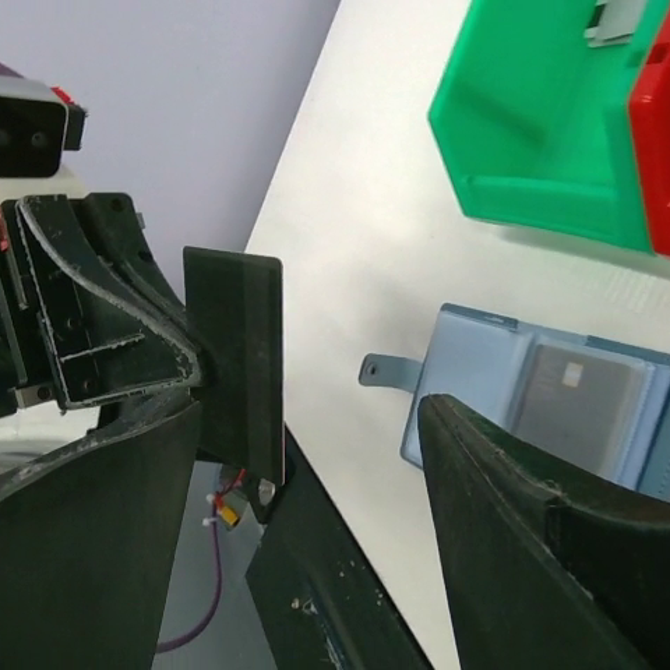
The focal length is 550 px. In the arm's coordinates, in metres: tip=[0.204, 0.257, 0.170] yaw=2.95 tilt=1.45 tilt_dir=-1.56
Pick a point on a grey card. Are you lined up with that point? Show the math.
Grey card: pixel (578, 397)
Spot straight below the gripper: (638, 467)
Gap right in the picture ≈ -0.018 m
Gap up in the picture ≈ 0.036 m
Picture right, in the arm's axes = (cos(yaw), sin(yaw)) = (cos(2.95), sin(2.95)) = (-0.982, 0.190)
Picture up, in the arm's axes = (-sin(yaw), cos(yaw)) = (-0.190, -0.982)
Move = gap right × picture right + gap up × picture up = -0.018 × (-0.982, 0.190) + 0.036 × (-0.190, -0.982) = (0.011, -0.039) m
New position = tip + move = (0.204, 0.257) + (0.011, -0.039) = (0.215, 0.218) m
Distance to move = √(0.011² + (-0.039)²) = 0.041 m
Lined up (within 0.02 m)? 0.041 ≥ 0.02, so no
